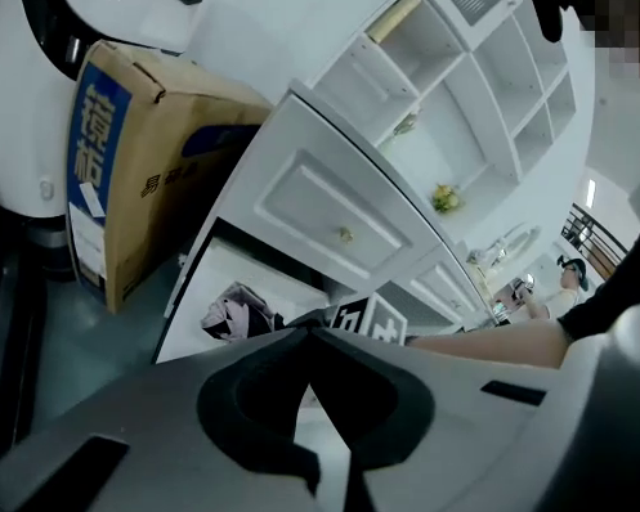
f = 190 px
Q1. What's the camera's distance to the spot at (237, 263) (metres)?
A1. Seen from the camera, the spot at (237, 263) lies at a depth of 0.434 m.

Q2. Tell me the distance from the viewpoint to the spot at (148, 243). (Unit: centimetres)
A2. The distance from the camera to the spot at (148, 243) is 35.7 cm.

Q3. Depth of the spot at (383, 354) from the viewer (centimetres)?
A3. In camera coordinates, the spot at (383, 354) has a depth of 7.8 cm.

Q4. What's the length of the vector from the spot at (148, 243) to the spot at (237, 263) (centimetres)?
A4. The segment joining the spot at (148, 243) and the spot at (237, 263) has a length of 22.0 cm.

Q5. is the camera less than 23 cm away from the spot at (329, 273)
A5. No

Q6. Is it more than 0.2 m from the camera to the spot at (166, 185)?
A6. Yes

